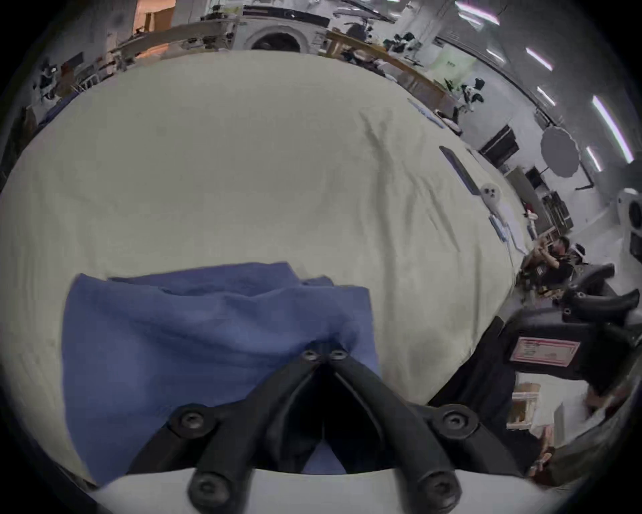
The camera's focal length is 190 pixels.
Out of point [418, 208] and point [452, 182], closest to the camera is point [418, 208].
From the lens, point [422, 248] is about 0.217 m away.
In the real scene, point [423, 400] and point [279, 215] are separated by 0.245 m, point to point.
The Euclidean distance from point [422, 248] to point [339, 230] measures 0.117 m.
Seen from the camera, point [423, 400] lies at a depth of 0.149 m.
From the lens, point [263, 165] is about 0.180 m away.
